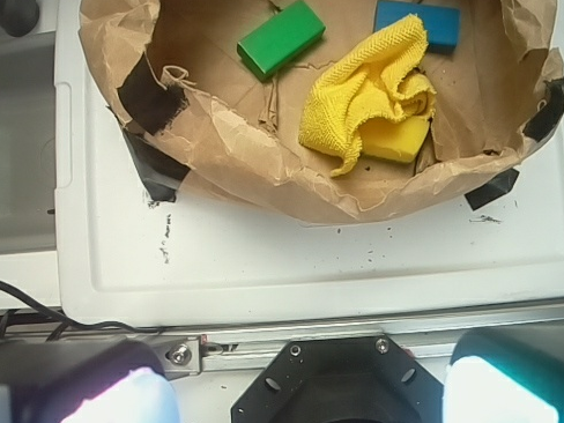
Q: If the image were wrongly displayed as its mirror image, which way would one look from the green block located at [294, 28] to find the blue rectangular block located at [440, 19], right or left?
A: left
Q: Suppose this photo were printed on window glass so it reads correctly from indoors. Seen from indoors, is the green block located at [294, 28] to the right or left of the blue rectangular block located at [440, 19]?
A: left
